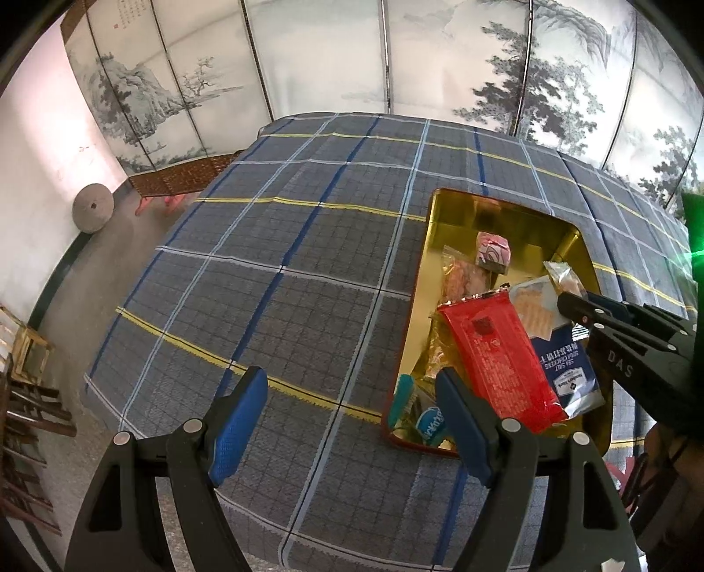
<question>For my depth test, please say which of the spot at (x=280, y=170) and the spot at (x=352, y=307) is the farther object.</question>
<answer>The spot at (x=280, y=170), by depth.</answer>
<question>Determine the distance from the spot at (x=280, y=170) to the spot at (x=328, y=85).</question>
<answer>Looks like 745 mm.</answer>
<question>whether the spot at (x=328, y=85) is farther from the viewer than the spot at (x=229, y=282)
Write 1 for yes and 0 for no.</question>
<answer>1</answer>
<question>Need depth of the spot at (x=126, y=285) from the camera.</question>
<answer>Its depth is about 1243 mm.</answer>
<question>distance camera the spot at (x=356, y=240)</question>
<answer>It's 284 mm away.</answer>
<question>For the log: distance between the spot at (x=212, y=346) and the spot at (x=126, y=285)?</question>
<answer>About 1614 mm.</answer>
